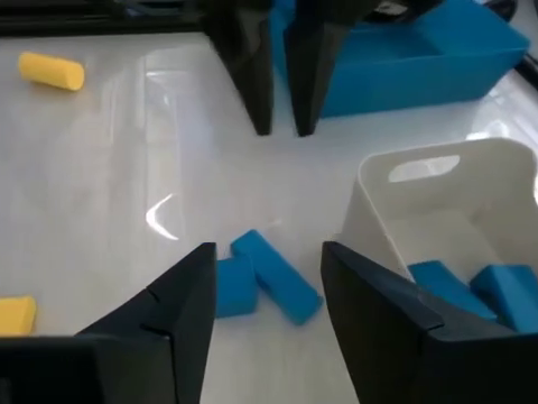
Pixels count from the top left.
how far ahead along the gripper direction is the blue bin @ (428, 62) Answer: 10.9 inches
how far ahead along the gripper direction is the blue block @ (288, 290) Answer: 4.5 inches
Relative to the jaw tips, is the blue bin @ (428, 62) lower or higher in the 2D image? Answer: higher
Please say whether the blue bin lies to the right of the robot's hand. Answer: yes
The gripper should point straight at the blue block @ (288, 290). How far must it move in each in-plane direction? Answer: right by 0.8 inches / down by 3.5 inches
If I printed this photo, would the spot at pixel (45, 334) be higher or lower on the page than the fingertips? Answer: lower
